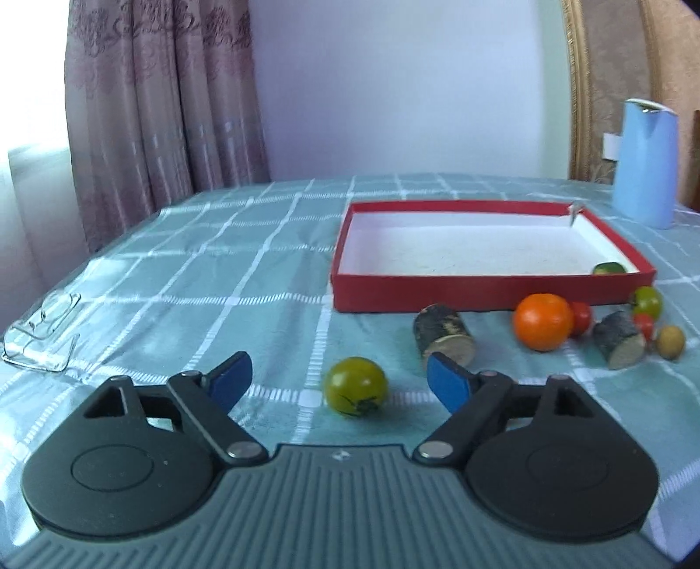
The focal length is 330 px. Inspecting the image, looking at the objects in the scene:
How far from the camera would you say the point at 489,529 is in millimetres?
37

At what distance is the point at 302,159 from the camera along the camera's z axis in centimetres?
127.6

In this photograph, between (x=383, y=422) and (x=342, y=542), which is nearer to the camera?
(x=342, y=542)

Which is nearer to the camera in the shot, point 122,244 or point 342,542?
point 342,542

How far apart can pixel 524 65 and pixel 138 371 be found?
50.32 inches

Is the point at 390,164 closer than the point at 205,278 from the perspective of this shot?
No

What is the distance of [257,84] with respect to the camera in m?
1.162

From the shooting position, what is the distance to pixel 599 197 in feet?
1.681

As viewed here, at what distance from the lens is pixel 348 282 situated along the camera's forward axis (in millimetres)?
233

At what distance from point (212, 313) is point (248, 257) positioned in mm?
106

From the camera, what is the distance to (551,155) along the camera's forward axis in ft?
3.053

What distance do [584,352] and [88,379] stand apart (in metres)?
0.368

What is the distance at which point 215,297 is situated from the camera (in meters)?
0.285

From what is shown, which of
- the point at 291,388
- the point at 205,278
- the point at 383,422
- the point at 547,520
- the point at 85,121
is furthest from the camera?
the point at 85,121

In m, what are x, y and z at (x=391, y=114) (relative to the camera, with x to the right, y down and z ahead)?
(0.185, -0.600, 1.078)

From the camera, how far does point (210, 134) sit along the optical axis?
3.123ft

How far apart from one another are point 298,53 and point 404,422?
4.346 ft

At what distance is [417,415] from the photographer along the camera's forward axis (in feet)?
0.528

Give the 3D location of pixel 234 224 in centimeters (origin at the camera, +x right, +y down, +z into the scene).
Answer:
(-15.8, -8.0, 46.3)

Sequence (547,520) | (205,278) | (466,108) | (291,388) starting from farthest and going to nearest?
1. (466,108)
2. (205,278)
3. (291,388)
4. (547,520)

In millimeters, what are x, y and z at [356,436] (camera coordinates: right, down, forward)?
(8, 81, 153)

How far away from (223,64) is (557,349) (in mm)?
1326

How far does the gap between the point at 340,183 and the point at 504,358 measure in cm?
50.9
